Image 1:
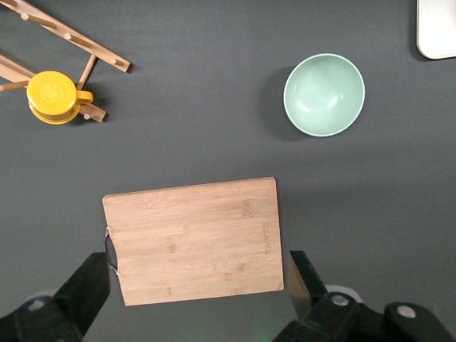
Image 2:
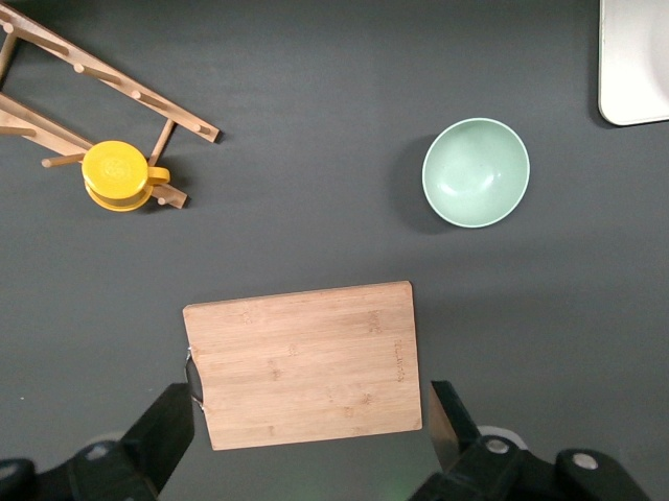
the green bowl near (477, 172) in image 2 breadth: 0.133 meters.
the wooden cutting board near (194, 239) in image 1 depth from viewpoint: 0.599 meters.
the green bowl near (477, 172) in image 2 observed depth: 0.544 meters.
